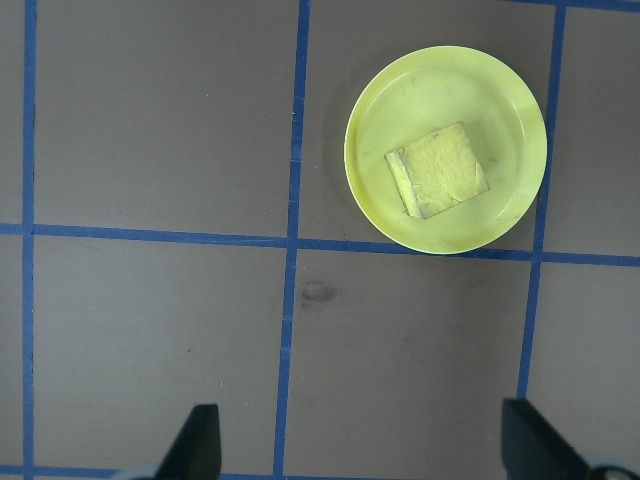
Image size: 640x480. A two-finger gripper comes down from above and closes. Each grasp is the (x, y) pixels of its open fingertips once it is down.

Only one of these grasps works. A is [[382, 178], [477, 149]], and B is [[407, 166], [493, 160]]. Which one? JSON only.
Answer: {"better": "A", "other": "finger_hits_object"}

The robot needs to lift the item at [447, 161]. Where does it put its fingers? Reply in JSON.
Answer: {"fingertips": [[392, 199], [468, 133]]}

